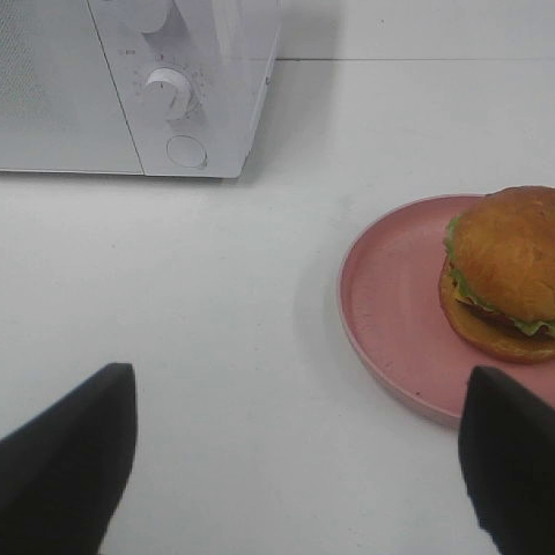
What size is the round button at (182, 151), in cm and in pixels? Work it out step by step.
Physical size ≈ 3.3 cm
Endpoints: (168, 151), (205, 151)
Size in the image = 205 - 168 = 37 px
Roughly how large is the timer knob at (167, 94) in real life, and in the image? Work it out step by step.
Physical size ≈ 4.0 cm
Endpoints: (165, 120), (171, 68)
Size in the image = √((171 - 165)² + (120 - 68)²) = 52 px
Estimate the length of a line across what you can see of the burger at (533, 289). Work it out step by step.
Physical size ≈ 11.4 cm
Endpoints: (504, 190), (553, 358)
Size in the image = √((553 - 504)² + (358 - 190)²) = 175 px
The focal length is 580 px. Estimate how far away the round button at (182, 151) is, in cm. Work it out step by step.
Depth = focal length × physical size / size in the image = 580 × 3.3 / 37 = 51.7 cm
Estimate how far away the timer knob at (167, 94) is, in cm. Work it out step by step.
Depth = focal length × physical size / size in the image = 580 × 4.0 / 52 = 44.6 cm
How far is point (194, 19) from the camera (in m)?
0.419
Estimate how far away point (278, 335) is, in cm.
42.2
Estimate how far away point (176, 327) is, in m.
0.432
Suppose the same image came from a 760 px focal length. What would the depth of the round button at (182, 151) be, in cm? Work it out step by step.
Depth = focal length × physical size / size in the image = 760 × 3.3 / 37 = 67.8 cm
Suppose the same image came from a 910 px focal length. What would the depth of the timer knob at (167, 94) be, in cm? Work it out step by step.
Depth = focal length × physical size / size in the image = 910 × 4.0 / 52 = 70.0 cm
